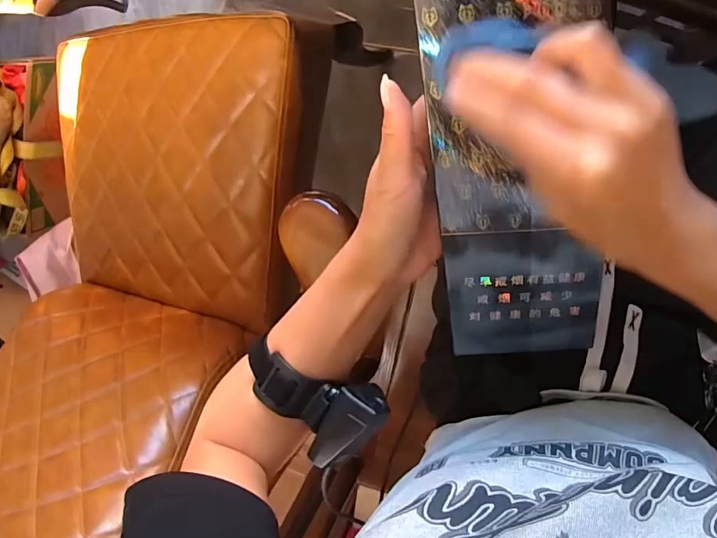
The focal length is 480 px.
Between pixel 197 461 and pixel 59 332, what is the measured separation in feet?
1.598

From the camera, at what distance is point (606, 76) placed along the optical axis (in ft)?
0.543

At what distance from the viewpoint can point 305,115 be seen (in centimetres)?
58.3

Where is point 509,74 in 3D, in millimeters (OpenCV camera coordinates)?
(63, -84, 186)

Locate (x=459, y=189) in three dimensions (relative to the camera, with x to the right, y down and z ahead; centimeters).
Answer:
(8.3, -6.5, 38.2)

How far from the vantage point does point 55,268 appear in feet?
2.889

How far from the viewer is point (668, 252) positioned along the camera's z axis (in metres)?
0.192

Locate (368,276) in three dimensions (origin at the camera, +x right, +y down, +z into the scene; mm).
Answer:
(6, 5, 294)

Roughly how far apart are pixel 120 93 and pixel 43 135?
791 mm

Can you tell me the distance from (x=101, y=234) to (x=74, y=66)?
0.921 ft

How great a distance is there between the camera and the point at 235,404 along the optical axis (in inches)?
12.97

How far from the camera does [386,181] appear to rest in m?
0.260

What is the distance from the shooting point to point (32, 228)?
1135 mm

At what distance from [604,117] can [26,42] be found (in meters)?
1.853

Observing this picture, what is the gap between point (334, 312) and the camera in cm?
30.5

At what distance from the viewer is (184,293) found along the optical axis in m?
0.696
